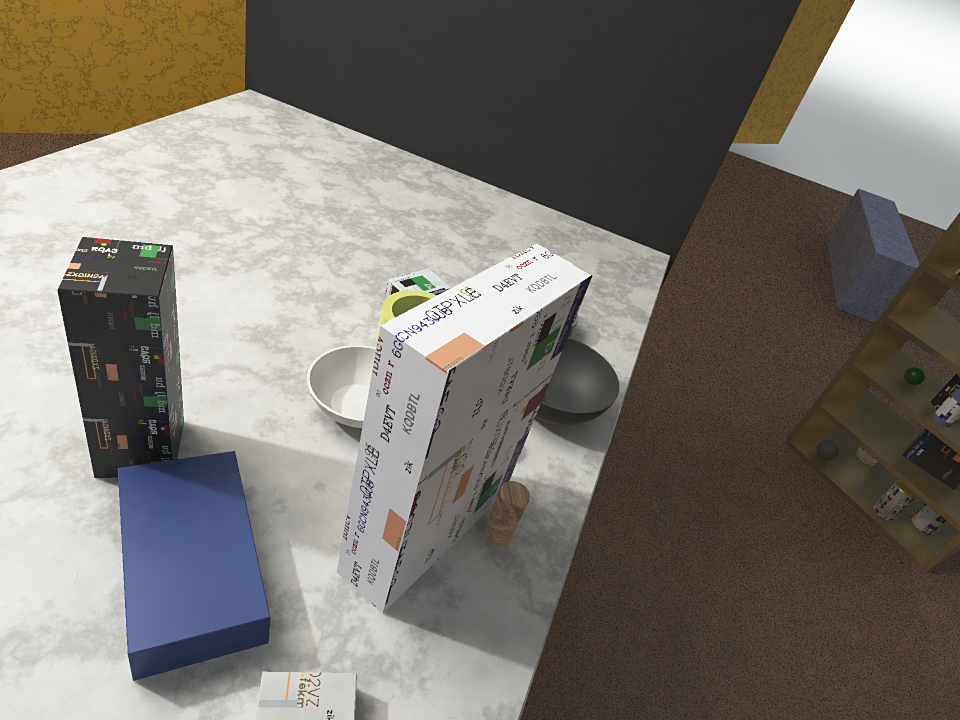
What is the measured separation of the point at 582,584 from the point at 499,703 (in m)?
1.112

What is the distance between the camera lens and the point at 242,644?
0.515m

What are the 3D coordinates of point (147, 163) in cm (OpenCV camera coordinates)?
(-53.6, -31.7, 106.2)

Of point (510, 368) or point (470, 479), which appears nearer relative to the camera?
point (510, 368)

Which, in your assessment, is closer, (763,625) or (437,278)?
(437,278)

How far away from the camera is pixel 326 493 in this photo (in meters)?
0.655

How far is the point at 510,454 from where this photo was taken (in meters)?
0.634

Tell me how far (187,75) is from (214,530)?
2745 mm

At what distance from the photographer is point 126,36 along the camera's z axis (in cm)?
254.4

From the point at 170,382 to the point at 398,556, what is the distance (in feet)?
0.830

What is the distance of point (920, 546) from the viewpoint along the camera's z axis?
6.404 feet

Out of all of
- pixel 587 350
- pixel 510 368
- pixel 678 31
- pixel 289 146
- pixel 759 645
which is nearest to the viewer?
pixel 510 368

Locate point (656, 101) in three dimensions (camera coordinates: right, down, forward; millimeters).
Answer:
(301, -441, 1123)

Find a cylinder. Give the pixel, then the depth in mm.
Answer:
(506, 513), 623 mm

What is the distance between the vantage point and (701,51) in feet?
3.478

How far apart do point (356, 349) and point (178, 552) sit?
314mm

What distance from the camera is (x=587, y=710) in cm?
136.0

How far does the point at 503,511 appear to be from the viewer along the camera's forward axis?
2.046 ft
